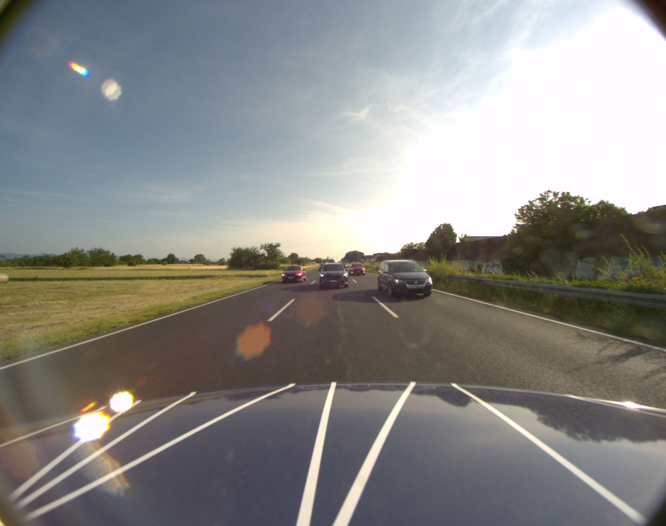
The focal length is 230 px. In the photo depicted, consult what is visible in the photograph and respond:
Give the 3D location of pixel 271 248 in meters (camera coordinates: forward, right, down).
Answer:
(69.69, -18.78, -5.11)

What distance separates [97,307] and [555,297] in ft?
72.3

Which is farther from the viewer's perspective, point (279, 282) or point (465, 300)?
point (279, 282)

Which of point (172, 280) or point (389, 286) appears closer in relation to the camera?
point (389, 286)

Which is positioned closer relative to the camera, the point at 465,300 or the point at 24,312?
the point at 465,300

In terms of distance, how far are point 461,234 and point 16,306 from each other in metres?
69.1

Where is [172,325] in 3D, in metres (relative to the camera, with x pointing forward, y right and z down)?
(7.03, -4.86, 1.79)

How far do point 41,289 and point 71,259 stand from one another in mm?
67415

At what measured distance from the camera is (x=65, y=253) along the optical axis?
69601mm

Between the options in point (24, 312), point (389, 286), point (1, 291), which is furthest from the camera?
point (1, 291)

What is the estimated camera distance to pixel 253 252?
72794mm

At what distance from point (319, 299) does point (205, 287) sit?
18370 mm

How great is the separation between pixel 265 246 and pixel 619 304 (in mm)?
73202

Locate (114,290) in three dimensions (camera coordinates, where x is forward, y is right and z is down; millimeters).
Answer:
(22762, -21391, 2417)

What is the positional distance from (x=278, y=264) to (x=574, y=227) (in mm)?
62452

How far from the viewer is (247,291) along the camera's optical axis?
15526mm

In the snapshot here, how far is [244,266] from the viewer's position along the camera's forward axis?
73.0m

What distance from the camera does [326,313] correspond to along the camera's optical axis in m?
7.89

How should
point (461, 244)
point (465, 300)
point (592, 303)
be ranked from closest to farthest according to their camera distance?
1. point (592, 303)
2. point (465, 300)
3. point (461, 244)

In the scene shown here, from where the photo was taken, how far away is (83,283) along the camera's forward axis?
29.6 metres

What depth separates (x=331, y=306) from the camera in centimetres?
931

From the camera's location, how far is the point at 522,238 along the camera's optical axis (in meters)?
28.7

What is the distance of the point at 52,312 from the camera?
12.2 metres
